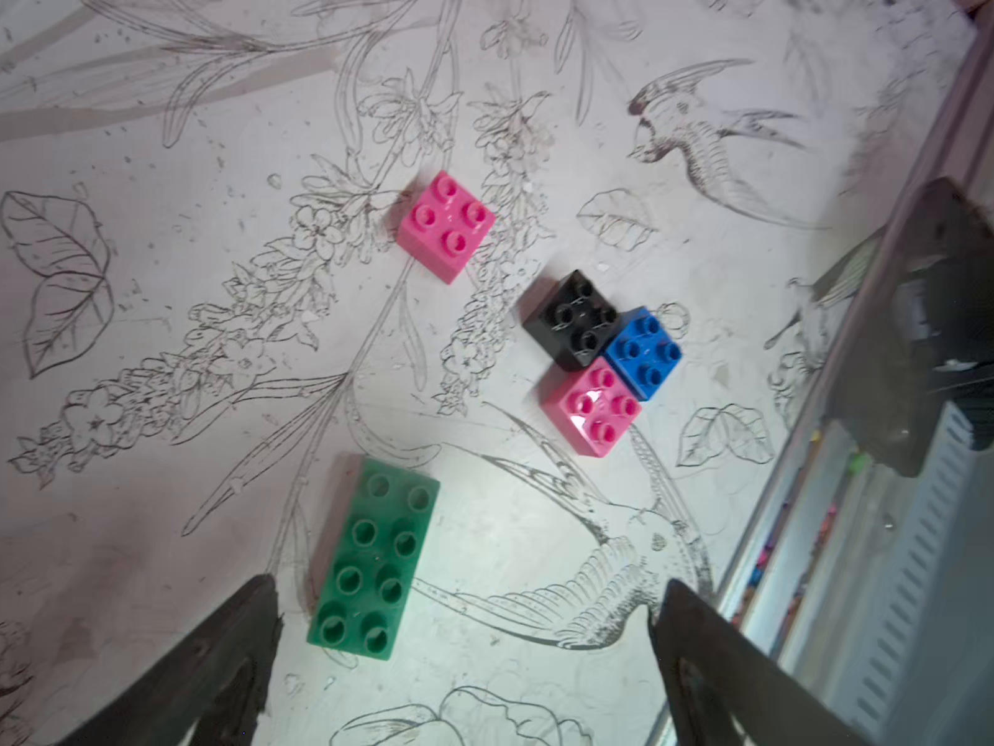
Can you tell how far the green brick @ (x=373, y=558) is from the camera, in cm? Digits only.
16.1

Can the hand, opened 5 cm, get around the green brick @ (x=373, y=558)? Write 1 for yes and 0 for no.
1

